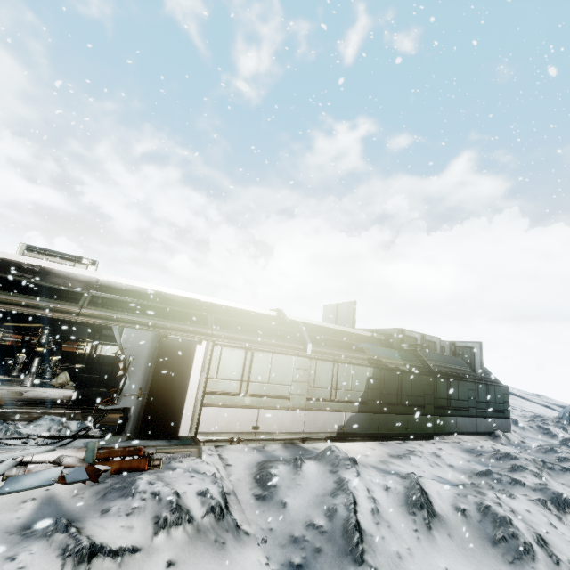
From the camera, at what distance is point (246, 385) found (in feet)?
29.5

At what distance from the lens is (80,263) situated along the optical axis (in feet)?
39.6

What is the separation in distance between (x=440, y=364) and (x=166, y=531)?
42.9ft

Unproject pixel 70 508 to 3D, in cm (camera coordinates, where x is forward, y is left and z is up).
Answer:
(470, 353, -369)

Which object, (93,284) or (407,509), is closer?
(407,509)

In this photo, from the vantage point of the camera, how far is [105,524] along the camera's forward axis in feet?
13.8

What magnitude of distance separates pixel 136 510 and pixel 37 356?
10809 mm

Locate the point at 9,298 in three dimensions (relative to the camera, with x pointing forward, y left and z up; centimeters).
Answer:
(693, 670, -34)

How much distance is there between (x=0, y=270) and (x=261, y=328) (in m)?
9.68

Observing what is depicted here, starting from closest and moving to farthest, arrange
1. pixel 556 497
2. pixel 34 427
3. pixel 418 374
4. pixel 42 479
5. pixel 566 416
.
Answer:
pixel 42 479
pixel 34 427
pixel 556 497
pixel 418 374
pixel 566 416

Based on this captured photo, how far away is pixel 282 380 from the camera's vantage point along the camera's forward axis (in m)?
9.64

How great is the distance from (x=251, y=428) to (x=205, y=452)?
1623 millimetres

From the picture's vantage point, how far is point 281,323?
12703 millimetres

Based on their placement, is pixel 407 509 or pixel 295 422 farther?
pixel 295 422

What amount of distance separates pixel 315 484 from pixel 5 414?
10.00 m

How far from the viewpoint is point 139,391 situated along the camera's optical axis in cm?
740

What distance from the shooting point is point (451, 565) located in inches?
211

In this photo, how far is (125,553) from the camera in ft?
12.8

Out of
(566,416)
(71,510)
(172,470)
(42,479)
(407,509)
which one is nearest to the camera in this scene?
(71,510)

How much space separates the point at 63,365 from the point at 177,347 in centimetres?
911

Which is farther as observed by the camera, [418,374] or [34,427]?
[418,374]

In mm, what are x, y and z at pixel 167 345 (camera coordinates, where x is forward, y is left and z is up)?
(8164, 3355, -1722)

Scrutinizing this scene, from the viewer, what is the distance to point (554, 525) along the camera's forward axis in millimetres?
6863
